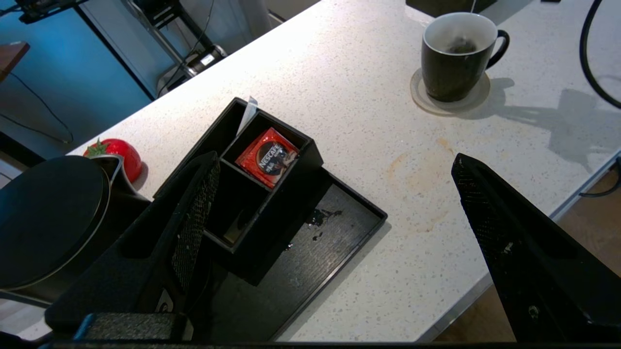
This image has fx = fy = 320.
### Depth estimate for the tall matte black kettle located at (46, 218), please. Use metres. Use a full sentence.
From the viewpoint of this photo, the tall matte black kettle located at (46, 218) is 0.256 m away.

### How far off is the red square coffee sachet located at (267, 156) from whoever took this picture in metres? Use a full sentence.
The red square coffee sachet located at (267, 156) appears at a camera distance of 0.409 m.

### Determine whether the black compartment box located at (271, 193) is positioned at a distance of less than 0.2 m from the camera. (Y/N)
N.

